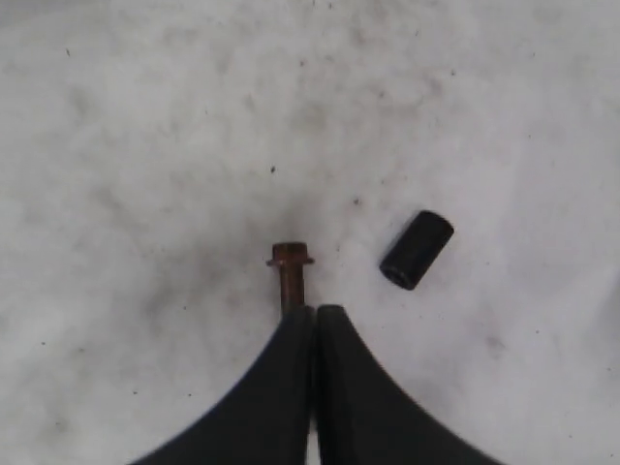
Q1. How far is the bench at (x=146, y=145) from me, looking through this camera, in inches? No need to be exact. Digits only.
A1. 8

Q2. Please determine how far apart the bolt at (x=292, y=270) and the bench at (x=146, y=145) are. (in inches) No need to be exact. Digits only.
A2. 3

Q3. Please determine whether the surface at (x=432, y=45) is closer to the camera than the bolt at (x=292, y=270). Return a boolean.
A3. False

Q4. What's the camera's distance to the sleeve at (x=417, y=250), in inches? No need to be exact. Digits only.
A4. 8

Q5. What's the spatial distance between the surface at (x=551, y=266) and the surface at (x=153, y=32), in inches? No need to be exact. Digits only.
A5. 9

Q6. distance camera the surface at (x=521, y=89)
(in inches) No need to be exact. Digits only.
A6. 10

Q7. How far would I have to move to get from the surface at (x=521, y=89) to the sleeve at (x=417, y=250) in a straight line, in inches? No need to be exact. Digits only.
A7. 5

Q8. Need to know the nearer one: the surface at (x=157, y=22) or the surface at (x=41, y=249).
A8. surface at (x=41, y=249)

